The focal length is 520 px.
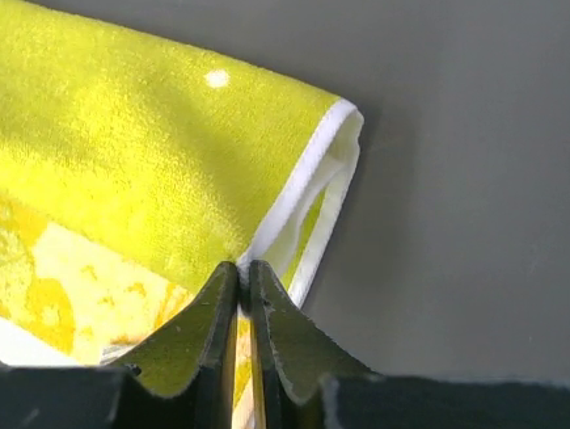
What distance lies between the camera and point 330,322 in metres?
0.20

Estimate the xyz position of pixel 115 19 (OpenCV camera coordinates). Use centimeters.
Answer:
(-8.3, -9.6, 24.6)

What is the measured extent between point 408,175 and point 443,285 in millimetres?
43

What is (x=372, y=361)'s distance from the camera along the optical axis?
198 mm

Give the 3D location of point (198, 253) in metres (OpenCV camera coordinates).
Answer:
(-0.026, 0.012, 0.151)

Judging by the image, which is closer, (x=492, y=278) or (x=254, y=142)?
(x=254, y=142)

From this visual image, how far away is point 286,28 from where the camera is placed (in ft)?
0.72

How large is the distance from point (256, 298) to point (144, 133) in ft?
0.27

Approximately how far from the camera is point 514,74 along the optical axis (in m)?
0.19

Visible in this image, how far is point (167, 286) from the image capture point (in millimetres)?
221

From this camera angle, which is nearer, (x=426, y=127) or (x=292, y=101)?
(x=292, y=101)

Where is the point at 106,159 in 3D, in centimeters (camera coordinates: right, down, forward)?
(-6.0, -1.8, 16.8)

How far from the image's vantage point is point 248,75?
0.18 metres

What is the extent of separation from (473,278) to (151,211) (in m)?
0.12

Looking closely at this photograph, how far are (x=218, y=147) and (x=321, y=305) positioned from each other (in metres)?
0.08

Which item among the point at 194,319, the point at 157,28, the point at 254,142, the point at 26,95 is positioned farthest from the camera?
the point at 157,28

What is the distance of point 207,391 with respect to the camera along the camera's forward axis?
0.210 ft

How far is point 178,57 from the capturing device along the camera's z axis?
186 millimetres

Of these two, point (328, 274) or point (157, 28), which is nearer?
point (328, 274)

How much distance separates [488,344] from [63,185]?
0.16 metres

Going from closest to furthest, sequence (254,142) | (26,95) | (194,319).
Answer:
1. (194,319)
2. (254,142)
3. (26,95)

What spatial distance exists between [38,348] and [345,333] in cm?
14.5

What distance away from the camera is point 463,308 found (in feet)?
0.62
